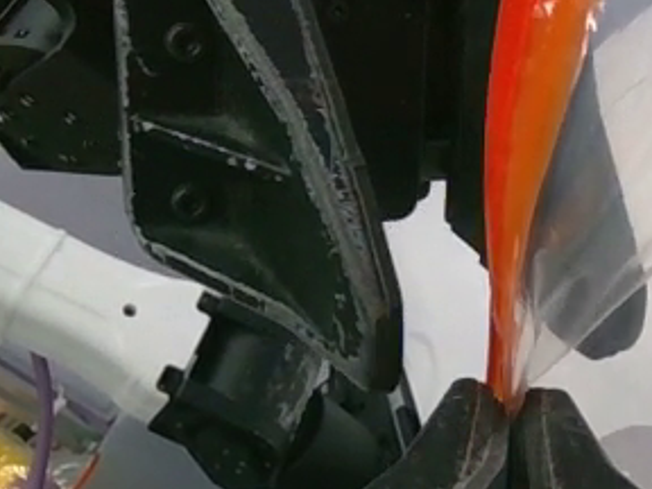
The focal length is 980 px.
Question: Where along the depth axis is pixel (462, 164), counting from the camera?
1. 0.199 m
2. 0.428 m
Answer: 1. 0.199 m

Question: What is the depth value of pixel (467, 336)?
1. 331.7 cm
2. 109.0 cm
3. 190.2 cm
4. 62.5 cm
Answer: 4. 62.5 cm

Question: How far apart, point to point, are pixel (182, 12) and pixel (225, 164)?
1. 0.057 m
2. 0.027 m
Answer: 2. 0.027 m

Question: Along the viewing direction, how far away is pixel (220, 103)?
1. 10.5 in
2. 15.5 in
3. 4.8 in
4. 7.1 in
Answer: 4. 7.1 in

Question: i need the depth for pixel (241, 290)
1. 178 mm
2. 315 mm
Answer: 1. 178 mm

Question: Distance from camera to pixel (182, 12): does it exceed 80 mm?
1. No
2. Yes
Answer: 2. Yes

